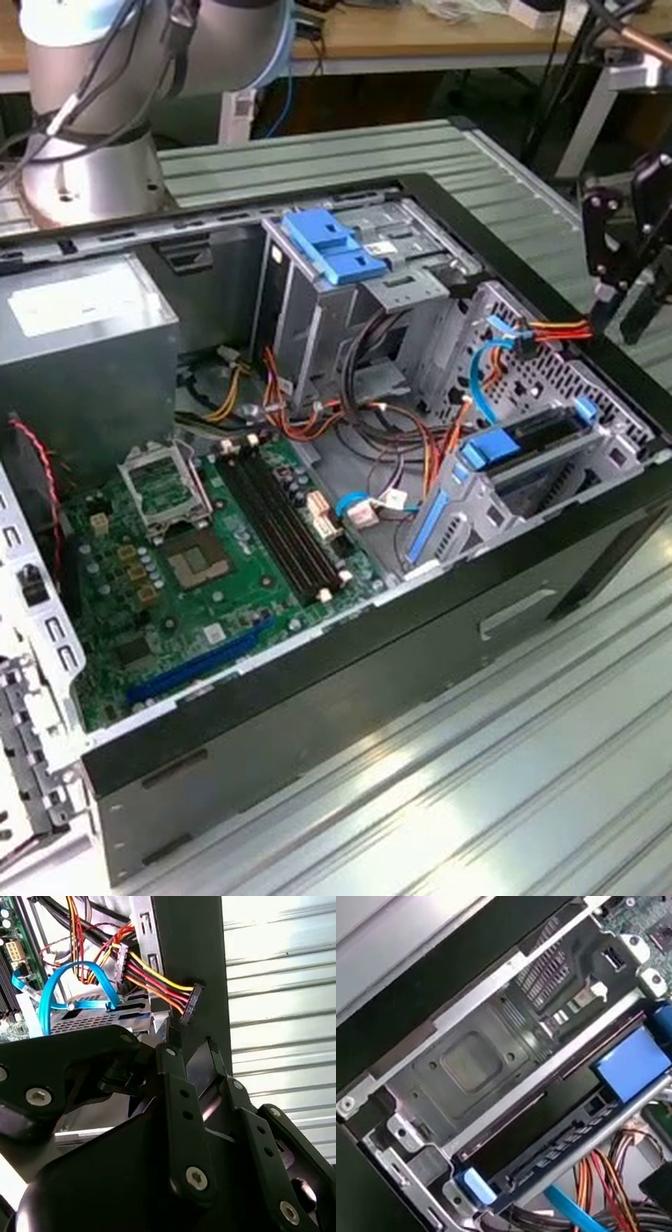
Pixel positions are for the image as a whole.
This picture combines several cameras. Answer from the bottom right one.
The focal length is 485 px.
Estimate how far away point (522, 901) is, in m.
0.18
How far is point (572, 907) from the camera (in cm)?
18.8
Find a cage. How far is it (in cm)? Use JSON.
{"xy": [475, 1064], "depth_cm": 35.6}
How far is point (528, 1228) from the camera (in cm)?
28.7
